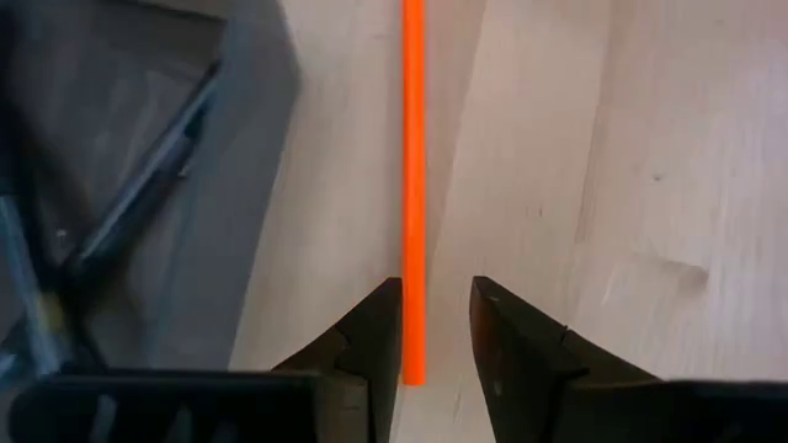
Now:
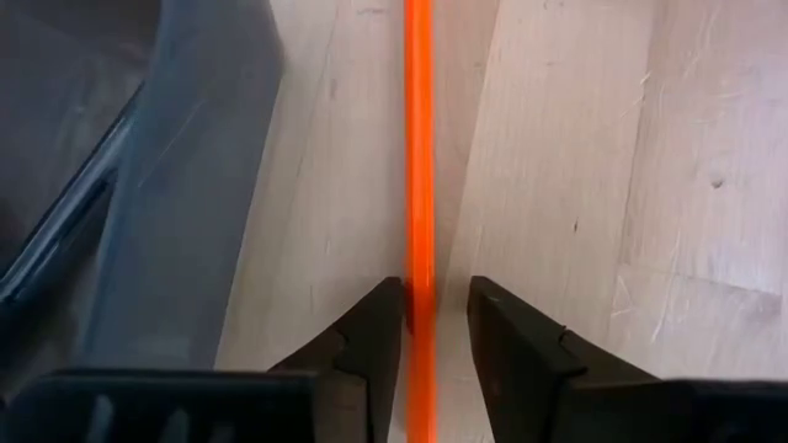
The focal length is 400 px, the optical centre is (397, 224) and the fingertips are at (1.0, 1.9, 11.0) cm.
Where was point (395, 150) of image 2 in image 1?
[394, 158]
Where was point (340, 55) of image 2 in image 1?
[350, 79]
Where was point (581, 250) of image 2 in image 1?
[545, 233]
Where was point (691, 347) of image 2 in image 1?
[633, 310]
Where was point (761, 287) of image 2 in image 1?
[691, 262]
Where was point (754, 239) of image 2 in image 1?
[687, 222]
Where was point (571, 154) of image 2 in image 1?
[536, 157]
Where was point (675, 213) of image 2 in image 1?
[622, 201]
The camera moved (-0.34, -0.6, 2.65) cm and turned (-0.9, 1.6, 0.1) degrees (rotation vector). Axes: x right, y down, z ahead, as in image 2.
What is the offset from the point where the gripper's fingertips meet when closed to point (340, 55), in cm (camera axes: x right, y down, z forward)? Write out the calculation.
Same point in image 1: (350, 79)
Lens distortion: small
With the camera's turn undone = (350, 79) rotated by (0.9, -1.6, -0.1) degrees = (338, 71)
Disparity in y = 71 - 55 = 16 px
Pixels from centre = 71 - 224 = -153 px
Depth = (focal length × move down - pixels from centre × move ahead) / disparity = (400 × (-0.6) - (-153) × 2.65) / 16 = (-240 - (-405.45)) / 16 = 165.45 / 16 = 10.3 cm
Right of the camera = (x - centre x) × depth / focal length = (340 - 397) × 10.3 / 400 = -1.5 cm
Down from the camera = (y - centre y) × depth / focal length = (55 - 224) × 10.3 / 400 = -4.4 cm
From the fingertips = (right, down, depth) - fingertips = (-1.5, -4.4, 10.3) - (1.0, 1.9, 11.0) = (-2.5, -6.3, -0.7) cm
If I closed now, would that point be between the fingertips? no
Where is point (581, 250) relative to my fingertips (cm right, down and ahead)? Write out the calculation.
Same point in image 1: (545, 233)
Lens distortion: small
With the camera's turn undone = (545, 233) rotated by (0.9, -1.6, -0.1) degrees = (532, 226)
Disparity in x = 532 - 581 = -49 px
Pixels from centre = 532 - 397 = 135 px
Depth = (focal length × move right - pixels from centre × move ahead) / disparity = (400 × (-0.34) - 135 × 2.65) / (-49) = (-136 - 357.75) / (-49) = -493.75 / (-49) = 10.1 cm
Right of the camera = (x - centre x) × depth / focal length = (581 - 397) × 10.1 / 400 = 4.6 cm
Down from the camera = (y - centre y) × depth / focal length = (250 - 224) × 10.1 / 400 = 0.7 cm
From the fingertips = (right, down, depth) - fingertips = (4.6, 0.7, 10.1) - (1.0, 1.9, 11.0) = (3.6, -1.2, -0.9) cm
If I closed now, would that point be between the fingertips? maybe
